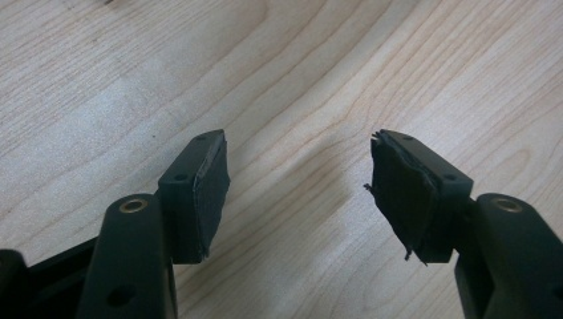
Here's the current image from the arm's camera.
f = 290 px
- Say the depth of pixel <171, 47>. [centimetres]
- It's 11.5 cm away.
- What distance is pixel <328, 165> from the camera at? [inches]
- I'd say 4.7 in.
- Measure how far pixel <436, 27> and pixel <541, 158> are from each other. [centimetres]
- Roughly 7.8 cm.
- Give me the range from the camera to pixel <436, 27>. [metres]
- That's 0.133 m.
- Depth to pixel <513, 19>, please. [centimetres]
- About 13.9 cm.
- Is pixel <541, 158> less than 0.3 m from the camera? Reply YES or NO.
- YES
